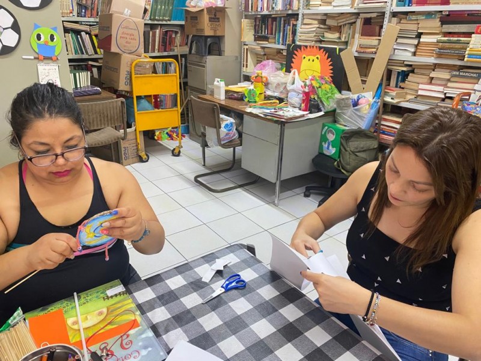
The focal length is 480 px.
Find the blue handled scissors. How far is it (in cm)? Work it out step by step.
Pixel: (228, 286)
Endpoints: (202, 301), (242, 278)
Size in the image = √((242 − 202)² + (301 − 278)²) = 46 px
Actual size ≈ 14.5 cm
Distance from the camera = focal length × actual size ÷ size in the image = 480 × 14.5 ÷ 46 = 151.3 cm
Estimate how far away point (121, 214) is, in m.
1.466
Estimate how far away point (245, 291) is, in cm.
151.2
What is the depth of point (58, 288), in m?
1.560
